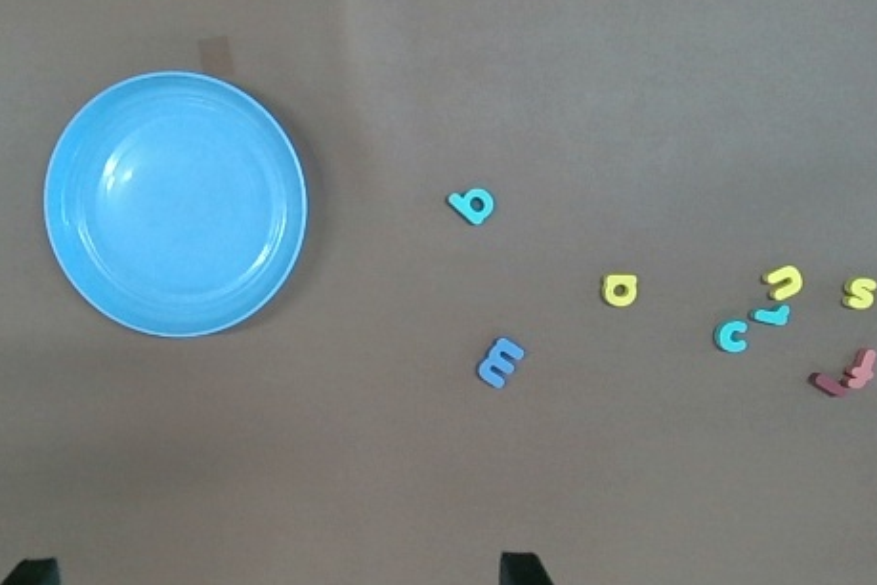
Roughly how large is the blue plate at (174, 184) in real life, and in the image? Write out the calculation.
Actual span ~ 19.7 cm
Edge pixels: (175, 73), (175, 335)
Span in the image = 335 - 73 = 262 px
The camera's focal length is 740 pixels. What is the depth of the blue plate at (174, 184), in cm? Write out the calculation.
Depth = focal length * actual span / span in the image = 740 * 19.7 / 262 = 55.6 cm
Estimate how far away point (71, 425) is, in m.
0.603
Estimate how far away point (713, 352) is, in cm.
58.8
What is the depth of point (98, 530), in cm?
61.5
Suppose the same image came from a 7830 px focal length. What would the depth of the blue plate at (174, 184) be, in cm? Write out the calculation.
Depth = focal length * actual span / span in the image = 7830 * 19.7 / 262 = 588.7 cm
